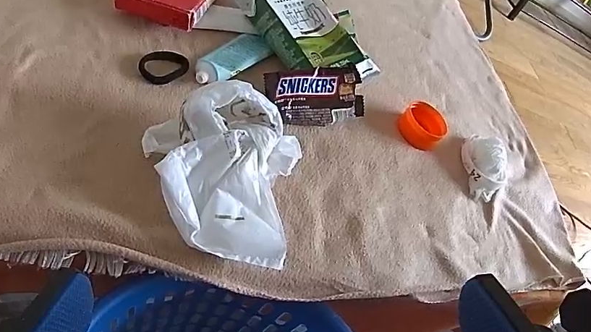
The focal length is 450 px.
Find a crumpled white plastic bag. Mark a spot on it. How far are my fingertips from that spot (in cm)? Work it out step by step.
Where the fingertips would meet: at (271, 264), depth ≈ 13.1 cm
Crumpled white plastic bag: at (223, 177), depth ≈ 27.7 cm
Ahead = object depth - fingertip depth = 27.7 - 13.1 = 14.6 cm
Right of the fingertips ≈ -3.0 cm
Down from the fingertips ≈ -1.7 cm
Straight-line distance = sqrt(ahead^2 + right^2 + down^2) = sqrt(14.6^2 + (-3.0)^2 + (-1.7)^2) = 15.0 cm
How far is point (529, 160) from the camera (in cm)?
48.5
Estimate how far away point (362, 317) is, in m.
0.397
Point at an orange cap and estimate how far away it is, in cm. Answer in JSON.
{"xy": [424, 124], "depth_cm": 42.1}
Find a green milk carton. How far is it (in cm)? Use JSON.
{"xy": [299, 27], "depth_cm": 39.8}
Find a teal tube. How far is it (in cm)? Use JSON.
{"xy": [231, 56], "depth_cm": 37.4}
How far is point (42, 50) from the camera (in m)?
0.315
